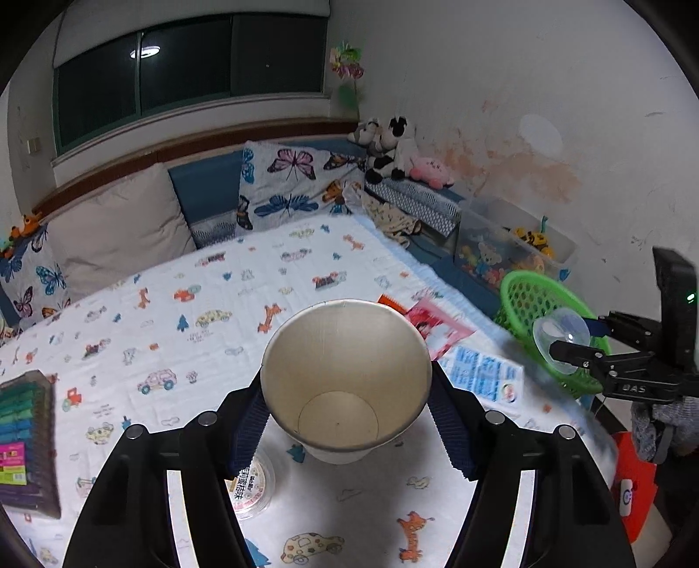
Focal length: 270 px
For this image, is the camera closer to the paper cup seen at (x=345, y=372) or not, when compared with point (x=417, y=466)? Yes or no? yes
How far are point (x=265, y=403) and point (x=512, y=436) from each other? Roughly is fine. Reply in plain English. My estimate is 9 cm.
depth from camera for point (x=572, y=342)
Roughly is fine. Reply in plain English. Depth: 18 cm.
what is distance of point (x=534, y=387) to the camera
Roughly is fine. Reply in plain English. It's roughly 26 cm from the lens.
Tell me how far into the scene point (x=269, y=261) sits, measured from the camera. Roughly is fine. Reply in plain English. Maybe 42 cm.
